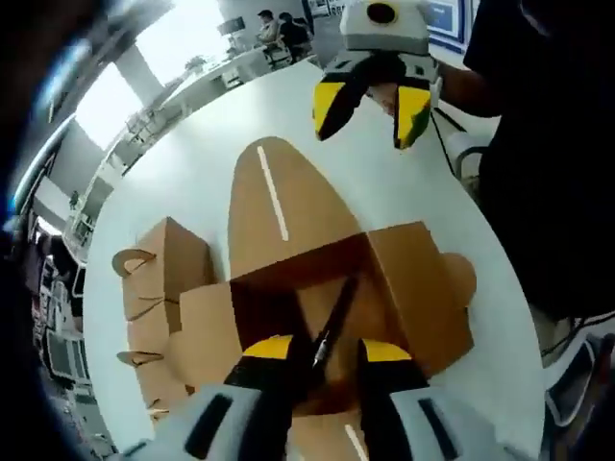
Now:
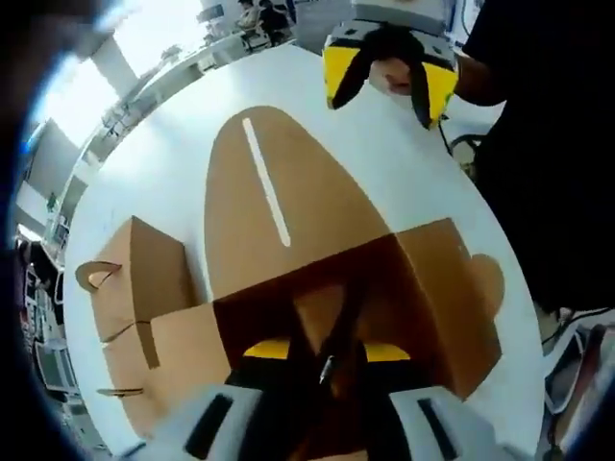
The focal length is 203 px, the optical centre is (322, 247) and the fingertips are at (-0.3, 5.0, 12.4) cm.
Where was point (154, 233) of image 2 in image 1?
[184, 232]
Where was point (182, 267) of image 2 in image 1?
[205, 261]
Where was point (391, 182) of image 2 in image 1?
[384, 194]
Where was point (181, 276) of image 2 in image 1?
[204, 268]
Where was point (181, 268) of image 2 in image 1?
[205, 262]
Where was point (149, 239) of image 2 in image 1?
[180, 236]
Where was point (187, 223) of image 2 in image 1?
[212, 226]
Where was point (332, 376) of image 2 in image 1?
[325, 360]
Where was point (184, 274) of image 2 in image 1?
[207, 267]
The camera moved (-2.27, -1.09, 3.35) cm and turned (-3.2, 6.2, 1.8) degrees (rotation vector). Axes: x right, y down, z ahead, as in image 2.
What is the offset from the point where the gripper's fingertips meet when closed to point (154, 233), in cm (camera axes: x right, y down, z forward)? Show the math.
Same point in image 1: (184, 232)
Lens distortion: too large to triangulate
Depth: about 14.6 cm
Right of the camera: about -16.4 cm
Down from the camera: about -1.4 cm
Offset = (right, down, depth) - fingertips = (-16.4, -1.4, 14.6) - (-0.3, 5.0, 12.4) = (-16.1, -6.4, 2.2) cm
Would the fingertips close on that exact spot? no
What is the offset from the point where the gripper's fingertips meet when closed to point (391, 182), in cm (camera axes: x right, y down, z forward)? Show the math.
Same point in image 1: (384, 194)
Lens distortion: small
Without the rotation = (384, 194) rotated by (3.2, -6.2, -1.8) degrees = (360, 182)
Disparity in x = 360 - 391 = -31 px
Pixels from centre = 360 - 322 = 38 px
Depth = (focal length * move right - pixels from centre * move ahead) / disparity = (203 * (-2.27) - 38 * 3.35) / (-31) = (-460.81 - 127.3) / (-31) = -588.11 / (-31) = 19.0 cm
Right of the camera: about 6.9 cm
Down from the camera: about -6.6 cm
Offset = (right, down, depth) - fingertips = (6.9, -6.6, 19.0) - (-0.3, 5.0, 12.4) = (7.2, -11.6, 6.6) cm
Would the fingertips close on that exact spot? no
